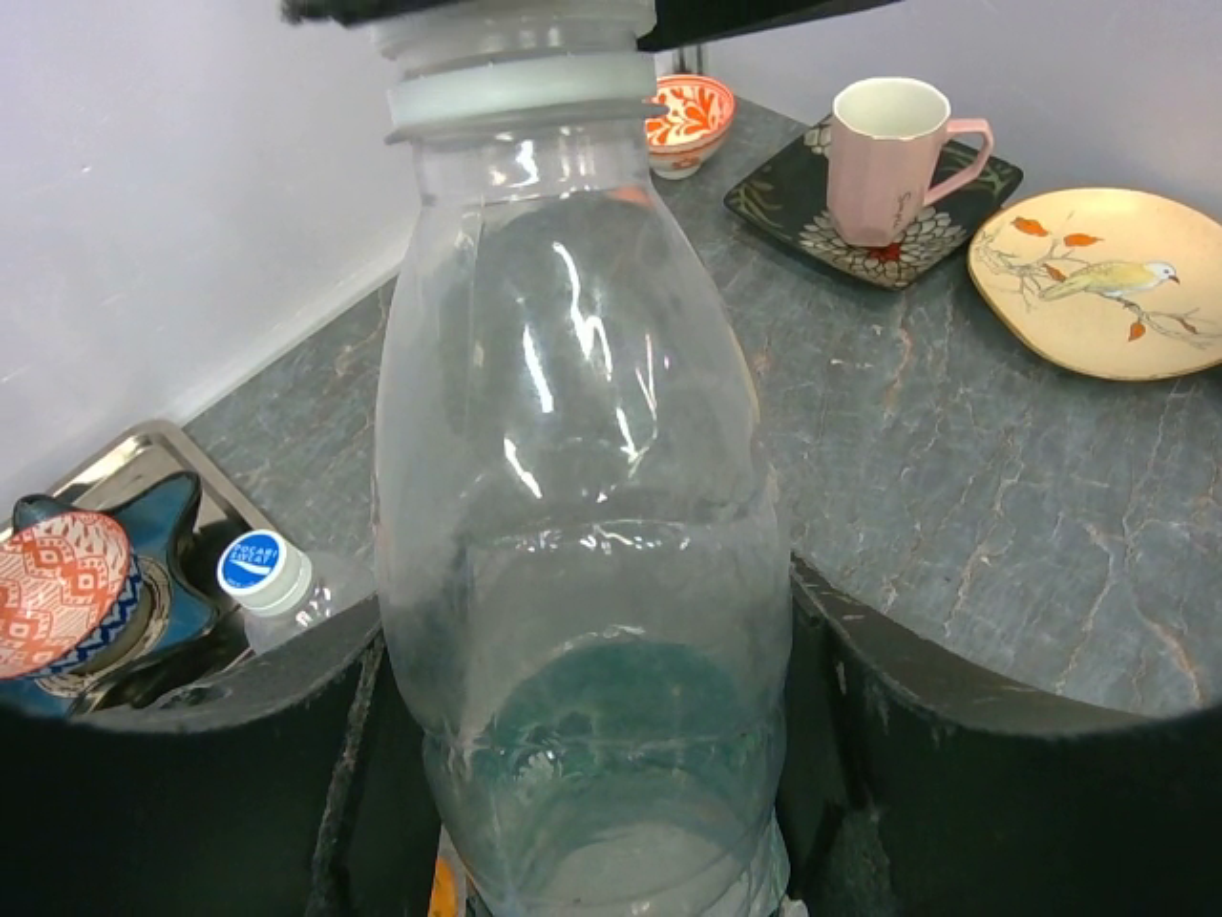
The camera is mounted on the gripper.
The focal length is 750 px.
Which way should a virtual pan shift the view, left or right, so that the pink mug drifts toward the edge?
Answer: left
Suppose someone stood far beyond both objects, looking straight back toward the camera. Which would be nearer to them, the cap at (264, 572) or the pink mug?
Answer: the pink mug
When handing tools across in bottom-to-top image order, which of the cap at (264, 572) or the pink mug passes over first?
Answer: the cap
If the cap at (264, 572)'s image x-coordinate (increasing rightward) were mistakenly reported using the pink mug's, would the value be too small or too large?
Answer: too large
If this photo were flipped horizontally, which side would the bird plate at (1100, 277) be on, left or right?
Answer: left
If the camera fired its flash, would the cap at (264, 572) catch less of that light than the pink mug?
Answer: no
